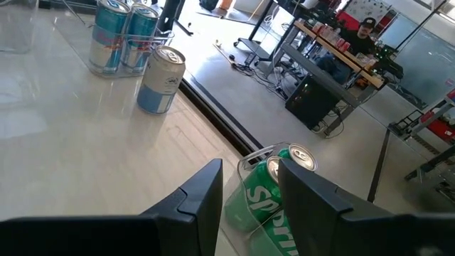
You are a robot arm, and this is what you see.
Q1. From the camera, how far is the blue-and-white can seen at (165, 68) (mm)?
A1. 394 mm

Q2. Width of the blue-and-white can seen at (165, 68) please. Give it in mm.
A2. 63 mm

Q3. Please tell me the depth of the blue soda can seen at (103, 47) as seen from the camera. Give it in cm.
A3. 43.2 cm

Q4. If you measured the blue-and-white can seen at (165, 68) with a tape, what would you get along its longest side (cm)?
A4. 12.9 cm

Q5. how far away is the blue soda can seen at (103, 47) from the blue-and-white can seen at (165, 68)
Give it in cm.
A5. 14.3 cm

